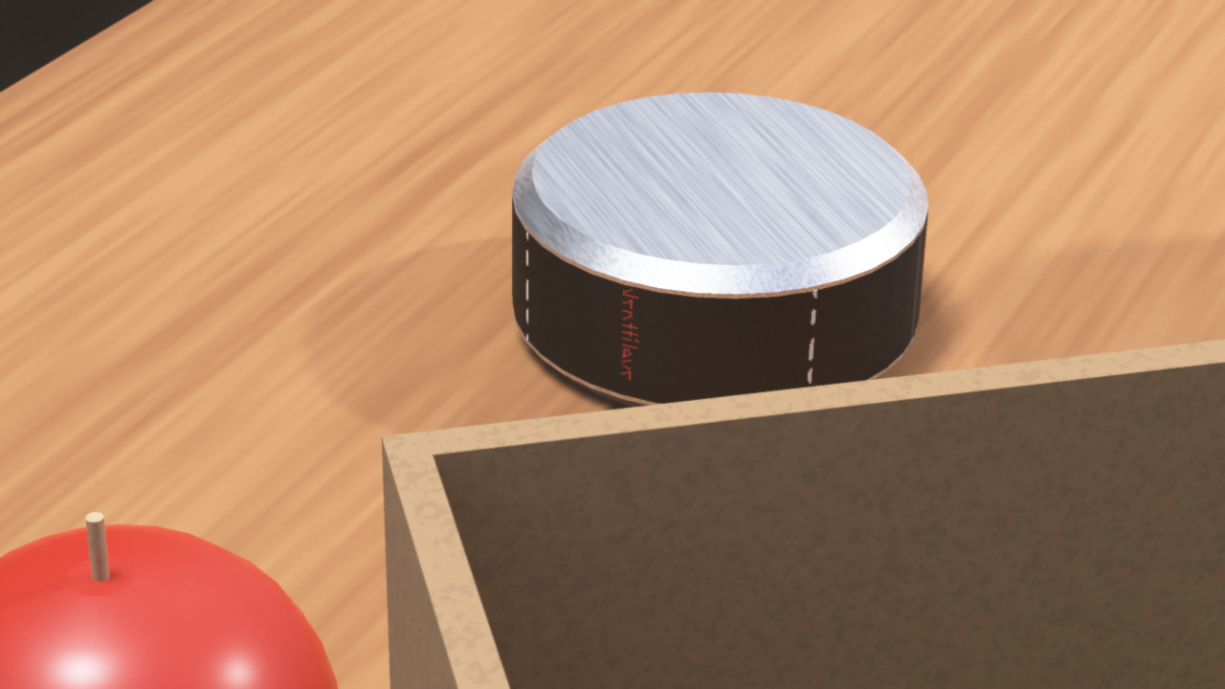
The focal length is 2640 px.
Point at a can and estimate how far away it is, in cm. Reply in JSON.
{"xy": [716, 249], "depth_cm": 51.1}
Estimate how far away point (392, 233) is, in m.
0.587
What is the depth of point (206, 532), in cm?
48.7
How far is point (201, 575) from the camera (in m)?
0.376
